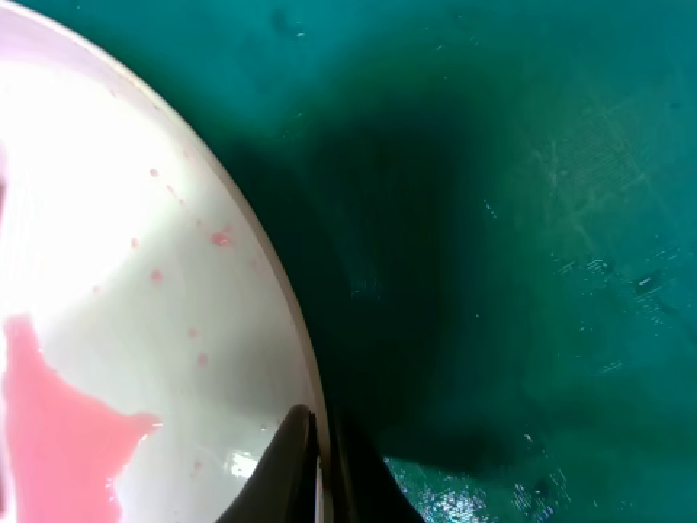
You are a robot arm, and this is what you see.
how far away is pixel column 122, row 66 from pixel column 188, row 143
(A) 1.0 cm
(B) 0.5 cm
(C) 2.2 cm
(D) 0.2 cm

C

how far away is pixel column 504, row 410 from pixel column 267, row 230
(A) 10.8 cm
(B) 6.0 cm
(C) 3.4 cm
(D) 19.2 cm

B

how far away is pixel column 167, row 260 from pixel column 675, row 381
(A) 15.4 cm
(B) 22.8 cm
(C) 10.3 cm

C

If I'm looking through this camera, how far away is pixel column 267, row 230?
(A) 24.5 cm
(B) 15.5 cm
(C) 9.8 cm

C

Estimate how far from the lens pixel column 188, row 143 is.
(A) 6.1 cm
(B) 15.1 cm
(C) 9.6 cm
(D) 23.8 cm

C

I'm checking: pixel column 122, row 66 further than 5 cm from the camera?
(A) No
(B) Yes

B

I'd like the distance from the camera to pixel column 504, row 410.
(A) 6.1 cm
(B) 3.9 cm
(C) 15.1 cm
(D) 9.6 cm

D

